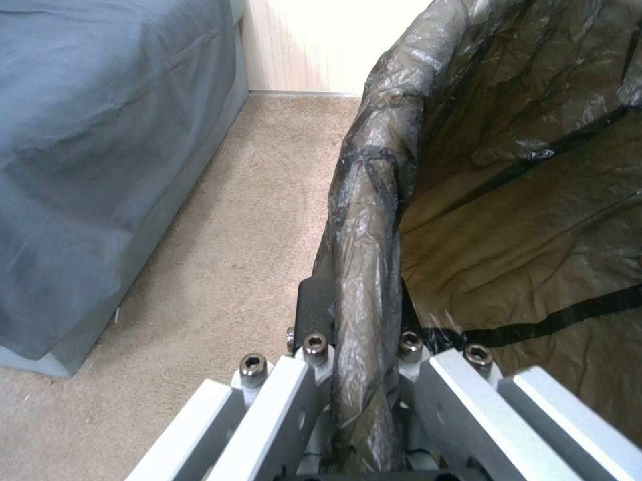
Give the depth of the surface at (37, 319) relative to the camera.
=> Around 14.7 in.
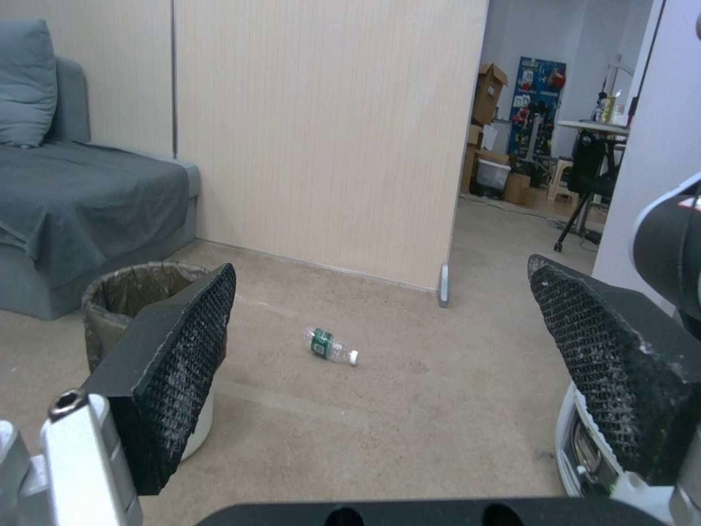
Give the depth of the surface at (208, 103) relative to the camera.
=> Around 64.5 in.
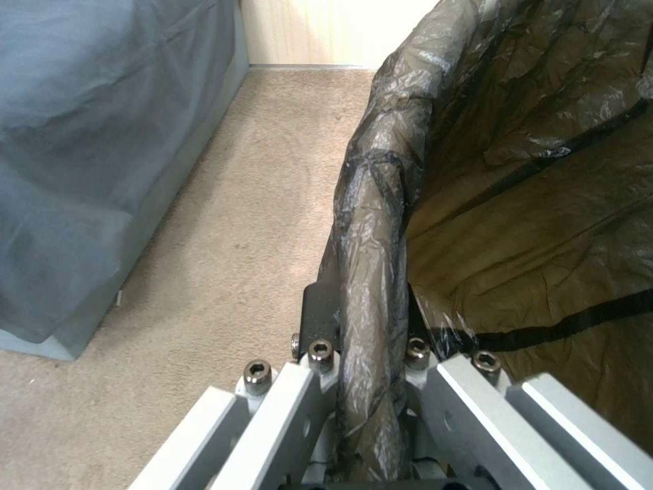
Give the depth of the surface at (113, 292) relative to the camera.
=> Around 21.7 in.
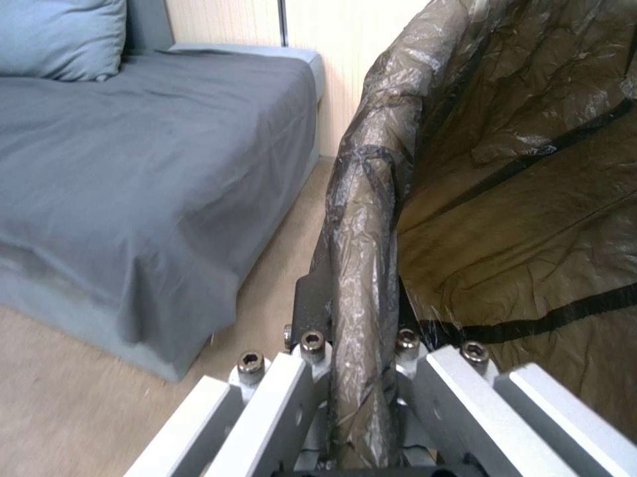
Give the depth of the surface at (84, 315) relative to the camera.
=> Around 22.6 in.
